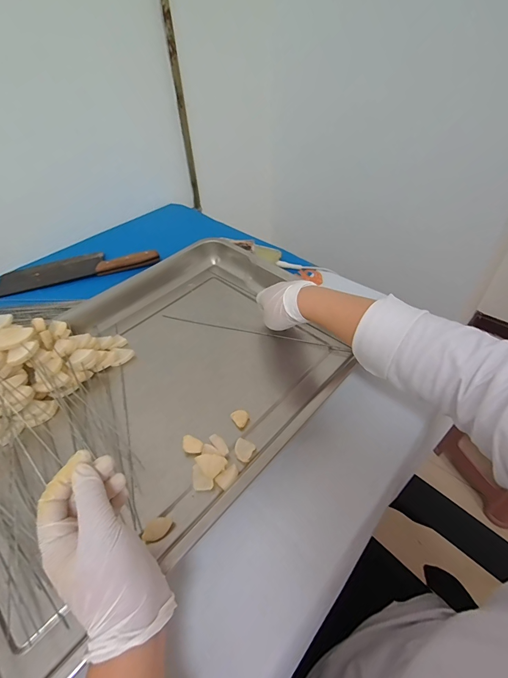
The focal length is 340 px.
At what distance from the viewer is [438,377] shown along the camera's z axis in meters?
0.34

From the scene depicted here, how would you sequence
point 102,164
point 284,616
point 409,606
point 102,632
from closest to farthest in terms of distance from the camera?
point 102,632 → point 284,616 → point 409,606 → point 102,164

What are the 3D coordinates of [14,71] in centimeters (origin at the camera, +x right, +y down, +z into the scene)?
(-46.1, -51.5, 65.4)

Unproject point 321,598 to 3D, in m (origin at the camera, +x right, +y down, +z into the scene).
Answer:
(0.066, 0.250, 0.332)

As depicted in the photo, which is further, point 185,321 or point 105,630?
point 185,321

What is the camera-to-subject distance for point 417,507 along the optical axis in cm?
46.9

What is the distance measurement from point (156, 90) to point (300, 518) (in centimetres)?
92.3

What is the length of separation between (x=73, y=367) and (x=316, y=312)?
13.43 inches

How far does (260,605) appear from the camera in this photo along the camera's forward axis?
32.7 cm

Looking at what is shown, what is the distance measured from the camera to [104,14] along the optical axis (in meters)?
0.67

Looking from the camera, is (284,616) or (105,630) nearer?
(105,630)

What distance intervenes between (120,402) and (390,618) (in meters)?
0.44

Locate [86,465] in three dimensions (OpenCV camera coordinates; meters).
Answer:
(-0.137, 0.103, 0.283)

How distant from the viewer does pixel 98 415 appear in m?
0.47

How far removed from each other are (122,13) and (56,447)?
832 mm

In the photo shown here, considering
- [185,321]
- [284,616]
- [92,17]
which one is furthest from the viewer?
[92,17]

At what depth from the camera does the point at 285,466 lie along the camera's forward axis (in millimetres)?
390

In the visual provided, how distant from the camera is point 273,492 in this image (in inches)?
14.90

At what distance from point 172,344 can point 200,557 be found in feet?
0.99

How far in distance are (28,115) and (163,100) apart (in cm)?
29.2

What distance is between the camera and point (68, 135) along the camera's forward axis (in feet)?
2.44

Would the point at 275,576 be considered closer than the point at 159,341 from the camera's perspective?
Yes

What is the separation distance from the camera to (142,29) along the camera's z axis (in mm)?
715
